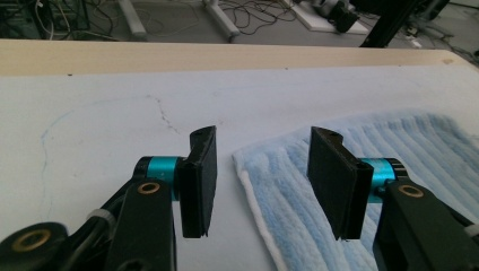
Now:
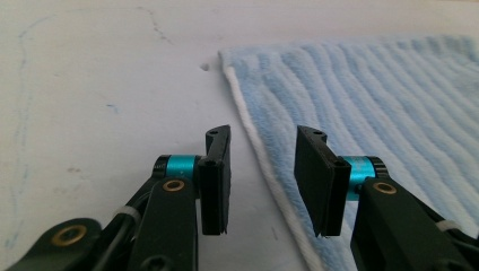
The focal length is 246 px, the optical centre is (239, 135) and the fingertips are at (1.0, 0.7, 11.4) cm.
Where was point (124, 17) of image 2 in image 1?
[134, 107]
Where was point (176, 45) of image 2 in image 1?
[182, 134]
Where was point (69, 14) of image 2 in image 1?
[85, 108]
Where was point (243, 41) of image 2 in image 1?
[242, 125]
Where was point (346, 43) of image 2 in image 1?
[343, 125]
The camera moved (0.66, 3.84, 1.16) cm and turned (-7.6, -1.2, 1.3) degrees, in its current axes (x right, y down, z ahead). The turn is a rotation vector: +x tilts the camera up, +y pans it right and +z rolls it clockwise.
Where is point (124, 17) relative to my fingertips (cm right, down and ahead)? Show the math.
Match in image 1: (134, 107)
Lens distortion: small
Without the rotation = (134, 107) rotated by (7.6, 1.2, -1.3) degrees = (137, 76)
Parallax in y = 76 − 17 = 59 px
Pixels from centre = 76 − 135 = -59 px
Depth = (focal length × move down − pixels from centre × move ahead) ÷ parallax = (246 × 3.84 − (-59) × 1.16) ÷ 59 = (944.64 − (-68.44)) ÷ 59 = 1013.08 ÷ 59 = 17.2 cm
Right of the camera = (x − centre x) × depth ÷ focal length = (124 − 239) × 17.2 ÷ 246 = -8.0 cm
Down from the camera = (y − centre y) × depth ÷ focal length = (17 − 135) × 17.2 ÷ 246 = -8.3 cm
Offset = (right, down, depth) − fingertips = (-8.0, -8.3, 17.2) − (1.0, 0.7, 11.4) = (-9.0, -9.0, 5.8) cm
Is that point where the fingertips would close? no
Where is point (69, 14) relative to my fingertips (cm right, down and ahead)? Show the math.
Match in image 1: (85, 108)
Lens distortion: small
Without the rotation = (85, 108) rotated by (7.6, 1.2, -1.3) degrees = (88, 78)
Parallax in y = 78 − 14 = 64 px
Pixels from centre = 78 − 135 = -57 px
Depth = (focal length × move down − pixels from centre × move ahead) ÷ parallax = (246 × 3.84 − (-57) × 1.16) ÷ 64 = (944.64 − (-66.12)) ÷ 64 = 1010.76 ÷ 64 = 15.8 cm
Right of the camera ≈ -11.1 cm
Down from the camera ≈ -7.9 cm
Offset = (right, down, depth) − fingertips = (-11.1, -7.9, 15.8) − (1.0, 0.7, 11.4) = (-12.1, -8.6, 4.4) cm
Is that point where the fingertips would close? no
